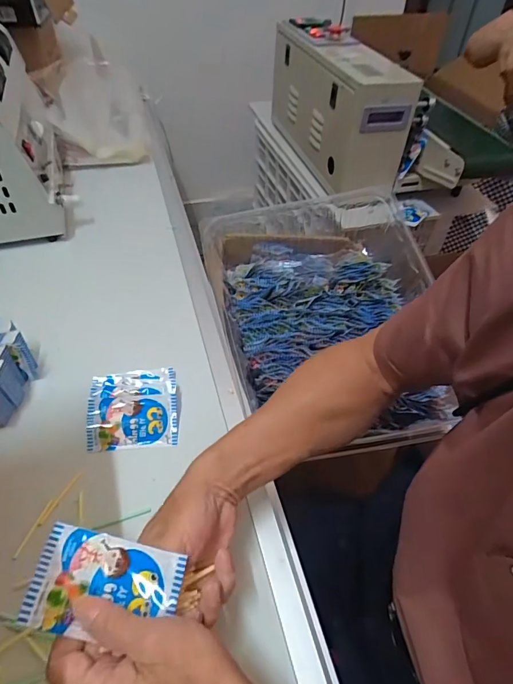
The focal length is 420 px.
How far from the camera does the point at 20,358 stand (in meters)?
0.53

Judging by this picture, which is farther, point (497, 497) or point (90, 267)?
point (90, 267)

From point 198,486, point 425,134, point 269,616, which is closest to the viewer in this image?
point 198,486

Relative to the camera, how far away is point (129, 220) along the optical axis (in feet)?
2.83

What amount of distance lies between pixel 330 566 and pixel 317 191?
948mm

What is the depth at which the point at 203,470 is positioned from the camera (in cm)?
36.9

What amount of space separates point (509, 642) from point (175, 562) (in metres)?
0.21

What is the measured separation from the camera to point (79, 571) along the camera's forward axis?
30.4cm

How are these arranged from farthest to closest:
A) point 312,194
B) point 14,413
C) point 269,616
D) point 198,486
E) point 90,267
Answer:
point 312,194
point 90,267
point 14,413
point 269,616
point 198,486

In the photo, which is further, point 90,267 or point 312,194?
point 312,194

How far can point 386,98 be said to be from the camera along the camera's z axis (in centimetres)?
86.2

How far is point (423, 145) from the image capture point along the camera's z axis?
974mm

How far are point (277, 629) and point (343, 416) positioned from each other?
0.20m

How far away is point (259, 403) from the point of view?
0.65 m

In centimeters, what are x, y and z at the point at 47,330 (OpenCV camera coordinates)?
(-41.5, -2.2, 83.7)

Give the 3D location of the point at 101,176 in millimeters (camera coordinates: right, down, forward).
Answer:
(-369, -393, 1002)

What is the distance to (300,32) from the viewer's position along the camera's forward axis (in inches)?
46.33

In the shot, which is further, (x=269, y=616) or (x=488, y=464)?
(x=269, y=616)

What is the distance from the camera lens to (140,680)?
0.825 feet

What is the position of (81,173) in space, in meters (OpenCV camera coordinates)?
(-0.410, -0.394, 0.988)

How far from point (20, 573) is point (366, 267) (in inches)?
25.44

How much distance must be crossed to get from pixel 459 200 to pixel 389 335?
33.60 inches

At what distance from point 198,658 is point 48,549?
128 mm
